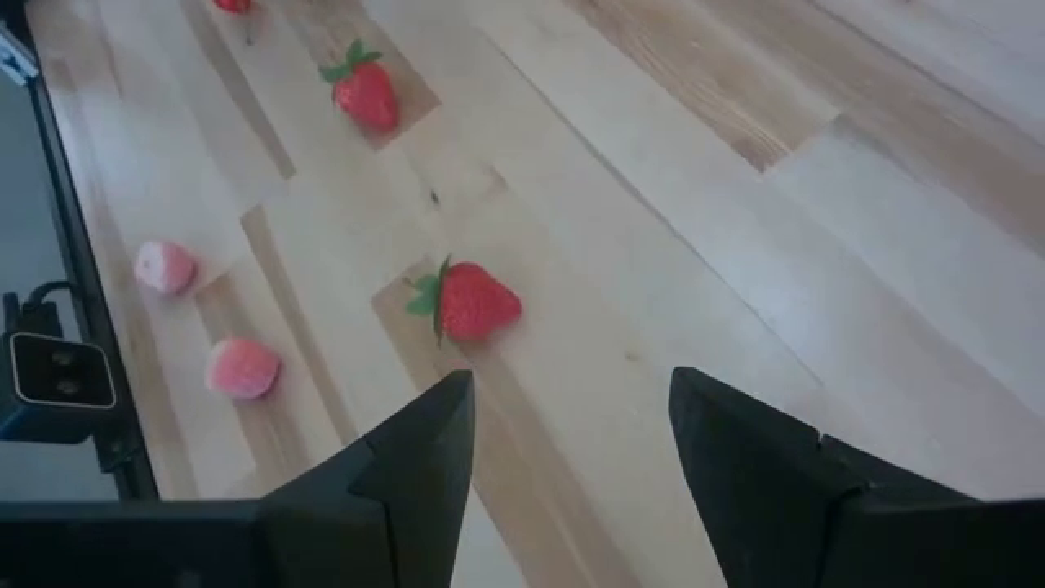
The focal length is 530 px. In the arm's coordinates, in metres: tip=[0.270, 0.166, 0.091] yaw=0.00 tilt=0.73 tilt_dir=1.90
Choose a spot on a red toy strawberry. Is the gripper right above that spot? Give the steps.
Red toy strawberry: at (364, 97)
Where the gripper would land: (630, 430)
Error right in the picture ~ -0.128 m
Error up in the picture ~ 0.173 m
Picture right, in the arm's axes = (cos(yaw), sin(yaw)) = (cos(0.00), sin(0.00)) = (1.000, 0.000)
Picture up, in the arm's axes = (-sin(yaw), cos(yaw)) = (0.000, 1.000)
Move = error right * picture right + error up * picture up = -0.128 * (1.000, 0.000) + 0.173 * (0.000, 1.000) = (-0.128, 0.173) m
Goal = tip + move = (0.270, 0.166) + (-0.128, 0.173) = (0.142, 0.339) m
Length of the move = sqrt((-0.128)**2 + 0.173**2) = 0.215 m
Lined up (within 0.02 m)? 0.215 >= 0.02, so no
